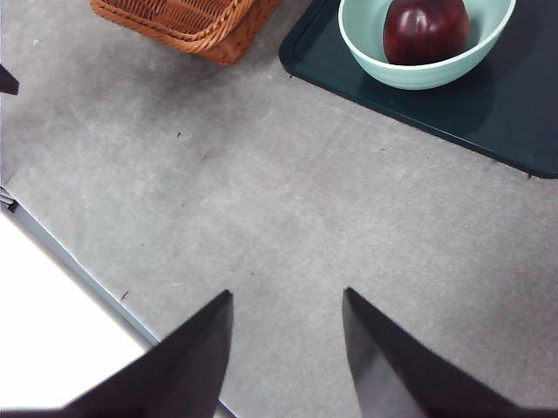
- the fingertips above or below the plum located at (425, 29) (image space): below
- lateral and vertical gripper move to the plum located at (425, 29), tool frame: right: 96 mm / up: 89 mm
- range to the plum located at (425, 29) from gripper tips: 238 mm
